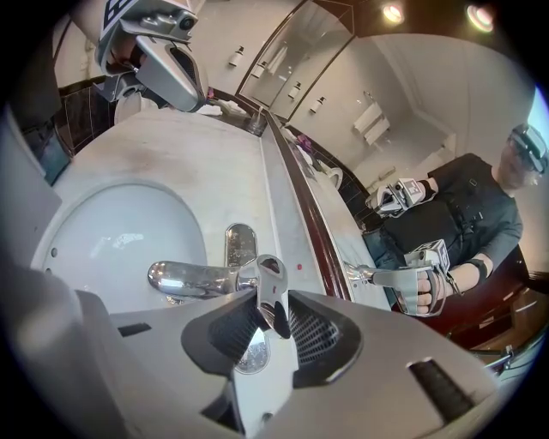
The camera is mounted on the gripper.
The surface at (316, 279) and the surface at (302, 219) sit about eleven centimetres from each other.
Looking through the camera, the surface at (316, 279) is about nineteen centimetres away.
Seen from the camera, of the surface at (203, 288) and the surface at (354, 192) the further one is the surface at (354, 192).
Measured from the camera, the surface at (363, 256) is fifty-three centimetres away.
